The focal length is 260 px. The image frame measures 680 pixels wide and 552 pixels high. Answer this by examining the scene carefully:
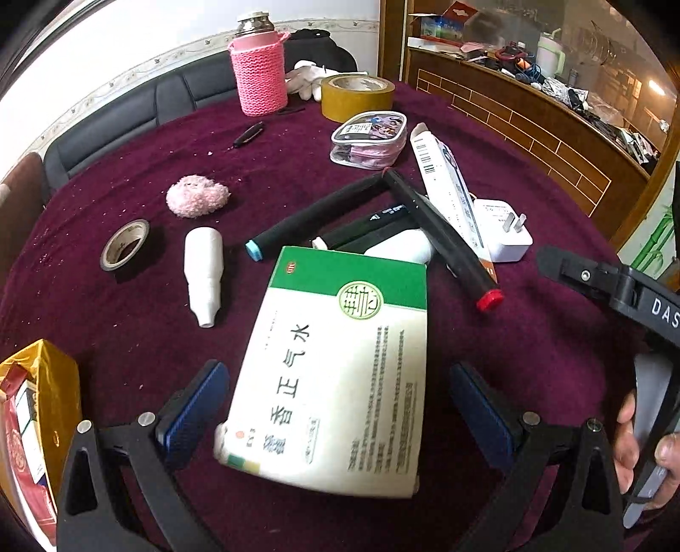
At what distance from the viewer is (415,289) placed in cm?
10.8

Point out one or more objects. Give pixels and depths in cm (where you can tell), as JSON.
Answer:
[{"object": "pink knitted sleeve", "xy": [259, 72], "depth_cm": 27.0}, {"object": "green-and-white medicine box", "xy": [340, 365], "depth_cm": 9.0}, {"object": "white plug adapter", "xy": [506, 229], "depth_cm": 15.5}, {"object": "long white ointment box", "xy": [446, 187], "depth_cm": 15.6}, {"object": "blue cap", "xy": [254, 250], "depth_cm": 16.1}, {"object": "yellow bag", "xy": [42, 408]}]

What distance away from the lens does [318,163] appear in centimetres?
24.1

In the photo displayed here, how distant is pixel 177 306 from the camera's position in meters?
0.151

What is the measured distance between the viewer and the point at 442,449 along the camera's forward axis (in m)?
0.106

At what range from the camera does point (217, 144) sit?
28.2cm

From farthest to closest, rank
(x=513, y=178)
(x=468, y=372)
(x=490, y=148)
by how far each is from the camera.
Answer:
(x=490, y=148) > (x=513, y=178) > (x=468, y=372)

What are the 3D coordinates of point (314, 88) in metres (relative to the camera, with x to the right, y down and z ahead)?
(-0.042, -0.339, 0.355)

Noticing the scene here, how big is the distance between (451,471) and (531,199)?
27.4cm

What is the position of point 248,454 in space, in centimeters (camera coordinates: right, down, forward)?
(-3.1, 5.8, 7.2)

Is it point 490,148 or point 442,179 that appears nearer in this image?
point 442,179

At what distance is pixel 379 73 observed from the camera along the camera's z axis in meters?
1.145

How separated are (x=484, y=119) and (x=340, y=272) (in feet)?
3.234

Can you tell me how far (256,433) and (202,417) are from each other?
0.074ft

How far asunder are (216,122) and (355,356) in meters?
0.430

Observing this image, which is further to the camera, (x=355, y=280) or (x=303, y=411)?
(x=355, y=280)

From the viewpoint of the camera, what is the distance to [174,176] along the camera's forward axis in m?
0.245

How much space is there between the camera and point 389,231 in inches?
6.69
